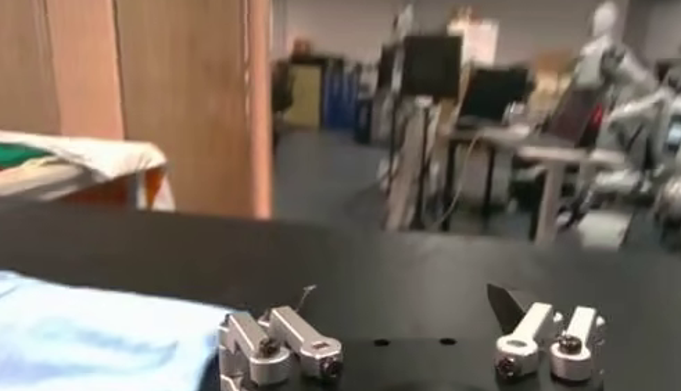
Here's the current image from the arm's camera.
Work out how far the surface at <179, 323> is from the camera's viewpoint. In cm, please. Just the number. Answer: 37
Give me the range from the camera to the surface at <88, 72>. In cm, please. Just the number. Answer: 205
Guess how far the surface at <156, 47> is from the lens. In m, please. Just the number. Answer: 1.94
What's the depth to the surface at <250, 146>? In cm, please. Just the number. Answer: 217
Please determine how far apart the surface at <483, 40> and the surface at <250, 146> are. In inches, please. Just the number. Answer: 191
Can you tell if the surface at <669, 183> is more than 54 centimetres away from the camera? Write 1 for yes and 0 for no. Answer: 1
